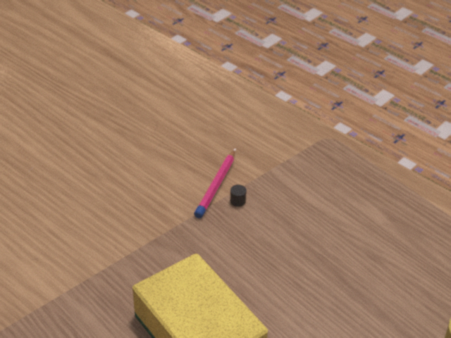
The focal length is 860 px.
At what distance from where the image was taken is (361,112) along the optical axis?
217.7 centimetres

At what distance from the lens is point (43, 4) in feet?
3.528

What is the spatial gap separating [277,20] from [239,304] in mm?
1892

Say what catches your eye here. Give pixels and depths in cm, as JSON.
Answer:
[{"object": "cap", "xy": [238, 195], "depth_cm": 80.5}]

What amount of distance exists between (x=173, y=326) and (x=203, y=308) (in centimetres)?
2.8

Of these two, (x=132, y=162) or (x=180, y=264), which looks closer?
(x=180, y=264)

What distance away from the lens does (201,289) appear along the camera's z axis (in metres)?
0.690

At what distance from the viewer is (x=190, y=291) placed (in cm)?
68.7

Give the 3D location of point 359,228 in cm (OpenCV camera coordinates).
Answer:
(12.4, 5.5, 79.7)

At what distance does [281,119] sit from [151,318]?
1.029ft

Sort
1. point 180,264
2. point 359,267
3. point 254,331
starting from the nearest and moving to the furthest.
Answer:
point 254,331 → point 180,264 → point 359,267

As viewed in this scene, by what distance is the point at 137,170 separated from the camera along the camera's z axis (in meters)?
0.851

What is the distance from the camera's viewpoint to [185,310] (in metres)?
0.673

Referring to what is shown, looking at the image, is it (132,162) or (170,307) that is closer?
(170,307)

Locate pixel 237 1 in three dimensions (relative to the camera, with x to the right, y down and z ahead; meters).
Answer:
(0.037, -0.497, 2.557)

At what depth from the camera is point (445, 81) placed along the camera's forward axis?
2283 millimetres

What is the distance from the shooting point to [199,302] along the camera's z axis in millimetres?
680

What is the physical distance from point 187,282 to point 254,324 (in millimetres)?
67
